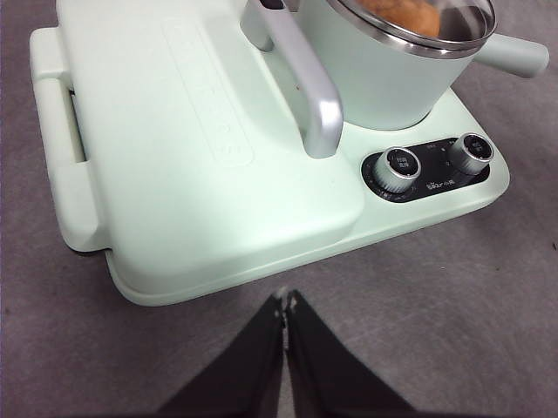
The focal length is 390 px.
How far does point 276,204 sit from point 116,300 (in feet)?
0.44

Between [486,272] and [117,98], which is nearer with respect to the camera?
[117,98]

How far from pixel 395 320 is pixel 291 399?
10.6 cm

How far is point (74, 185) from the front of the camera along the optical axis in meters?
0.23

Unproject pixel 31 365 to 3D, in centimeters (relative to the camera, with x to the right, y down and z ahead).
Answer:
(-15.8, 9.8, 24.8)

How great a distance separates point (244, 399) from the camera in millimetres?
70

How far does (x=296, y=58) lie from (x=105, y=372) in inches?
9.43

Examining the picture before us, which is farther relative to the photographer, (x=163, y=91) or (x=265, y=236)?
(x=163, y=91)

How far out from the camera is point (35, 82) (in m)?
0.27

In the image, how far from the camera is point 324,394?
0.07 metres

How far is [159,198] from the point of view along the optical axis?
23.2cm

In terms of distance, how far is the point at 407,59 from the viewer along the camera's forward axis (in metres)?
0.29

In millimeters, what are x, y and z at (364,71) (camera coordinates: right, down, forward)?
(61, -106, 304)

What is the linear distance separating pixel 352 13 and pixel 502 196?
272 millimetres

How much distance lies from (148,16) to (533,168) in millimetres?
442

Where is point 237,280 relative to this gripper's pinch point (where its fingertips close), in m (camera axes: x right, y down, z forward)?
(-0.033, 0.017, 0.137)

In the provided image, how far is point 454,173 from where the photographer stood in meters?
0.34

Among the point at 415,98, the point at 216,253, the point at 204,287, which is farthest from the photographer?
the point at 415,98

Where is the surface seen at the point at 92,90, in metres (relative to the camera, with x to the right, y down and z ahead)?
(-0.126, -0.078, 0.261)

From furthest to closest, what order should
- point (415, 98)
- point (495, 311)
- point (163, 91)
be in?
point (495, 311) > point (415, 98) > point (163, 91)

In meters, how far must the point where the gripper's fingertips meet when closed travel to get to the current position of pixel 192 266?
0.11

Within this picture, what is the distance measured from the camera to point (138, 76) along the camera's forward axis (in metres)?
0.28

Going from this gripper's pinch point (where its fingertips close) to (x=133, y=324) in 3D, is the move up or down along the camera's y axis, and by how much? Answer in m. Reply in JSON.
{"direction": "down", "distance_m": 0.050}

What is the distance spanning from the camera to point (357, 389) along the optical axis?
0.07 metres

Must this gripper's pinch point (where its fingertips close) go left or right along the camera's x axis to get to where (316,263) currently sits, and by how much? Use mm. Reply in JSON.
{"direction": "right", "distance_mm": 25}

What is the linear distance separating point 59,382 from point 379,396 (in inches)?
9.77

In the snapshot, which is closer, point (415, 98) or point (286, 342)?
point (286, 342)
